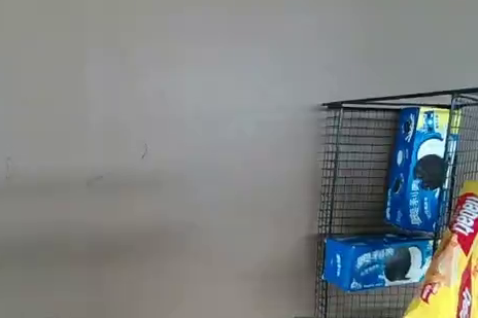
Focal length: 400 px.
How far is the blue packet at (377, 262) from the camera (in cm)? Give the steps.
True size ≈ 6.8 cm
Edge pixels: (377, 236), (378, 287)
Size in pixels = √((378 - 377)² + (287 - 236)²) = 51 px
Distance from the camera = focal length × true size / size in pixels = 400 × 6.8 / 51 = 53.3 cm
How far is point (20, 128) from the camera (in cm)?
56.3
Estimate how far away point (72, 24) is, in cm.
55.0
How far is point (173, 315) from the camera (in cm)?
61.7
